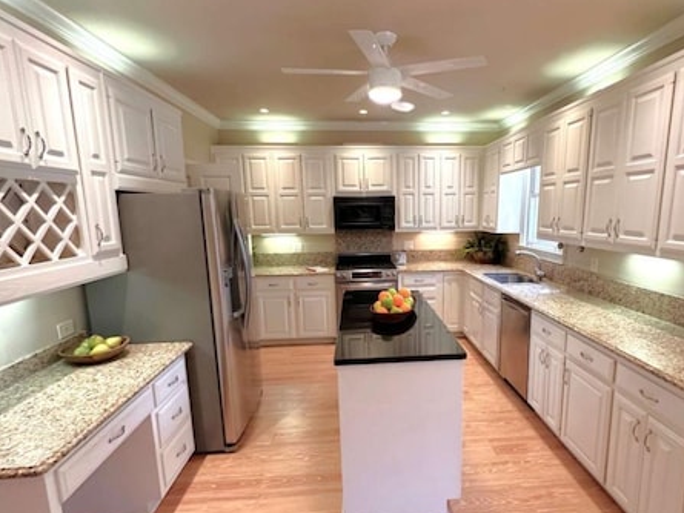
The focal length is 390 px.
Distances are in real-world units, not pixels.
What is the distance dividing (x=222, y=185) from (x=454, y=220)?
2.79 meters

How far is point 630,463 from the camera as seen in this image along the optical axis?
1719 millimetres

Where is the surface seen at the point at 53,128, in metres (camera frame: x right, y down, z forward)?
(-1.28, -0.57, 1.99)

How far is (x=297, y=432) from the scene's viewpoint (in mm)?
2957

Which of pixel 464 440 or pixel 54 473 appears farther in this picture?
pixel 464 440

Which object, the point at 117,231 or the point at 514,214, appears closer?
the point at 117,231

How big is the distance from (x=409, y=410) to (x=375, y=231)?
3469 millimetres

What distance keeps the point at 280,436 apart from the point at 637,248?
2727 mm

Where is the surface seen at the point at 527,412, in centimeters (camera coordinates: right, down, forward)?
(154, 128, 293)

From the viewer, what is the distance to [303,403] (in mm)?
3417

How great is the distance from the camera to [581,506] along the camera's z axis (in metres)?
1.93

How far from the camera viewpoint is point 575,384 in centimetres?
221

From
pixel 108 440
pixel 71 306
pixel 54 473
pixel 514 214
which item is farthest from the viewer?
pixel 514 214

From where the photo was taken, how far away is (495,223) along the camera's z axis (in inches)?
176

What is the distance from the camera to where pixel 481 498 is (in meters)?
2.08

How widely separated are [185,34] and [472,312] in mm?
3630

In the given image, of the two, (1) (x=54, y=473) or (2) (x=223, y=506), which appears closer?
(1) (x=54, y=473)

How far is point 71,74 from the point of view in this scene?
2128mm

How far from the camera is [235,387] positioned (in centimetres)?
282

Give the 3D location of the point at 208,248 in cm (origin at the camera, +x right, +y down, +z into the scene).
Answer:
(-81, -4, 259)

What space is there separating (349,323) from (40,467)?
5.11ft

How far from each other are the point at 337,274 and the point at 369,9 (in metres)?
3.04

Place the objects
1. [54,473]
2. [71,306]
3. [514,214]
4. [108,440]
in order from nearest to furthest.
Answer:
[54,473], [108,440], [71,306], [514,214]
